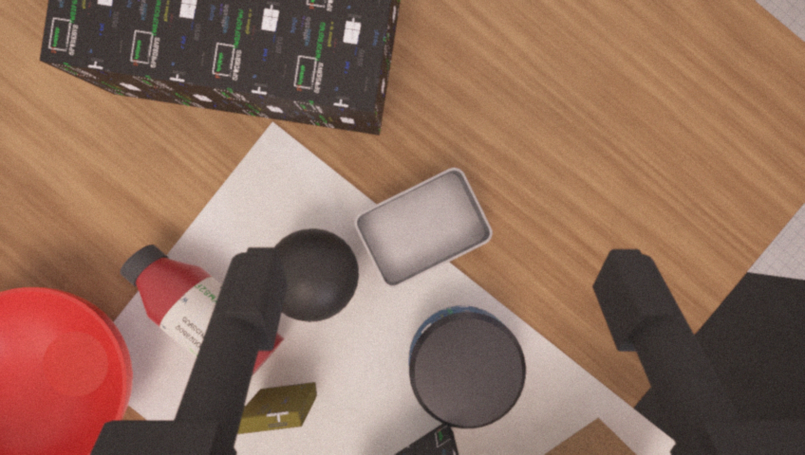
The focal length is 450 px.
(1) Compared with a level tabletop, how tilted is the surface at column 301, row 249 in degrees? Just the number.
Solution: 36
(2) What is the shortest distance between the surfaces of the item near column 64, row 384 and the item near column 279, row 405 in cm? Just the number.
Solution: 8
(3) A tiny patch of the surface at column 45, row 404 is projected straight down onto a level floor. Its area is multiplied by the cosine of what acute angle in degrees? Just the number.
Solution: 33
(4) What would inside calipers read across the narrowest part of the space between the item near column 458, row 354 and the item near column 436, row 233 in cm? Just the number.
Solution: 3
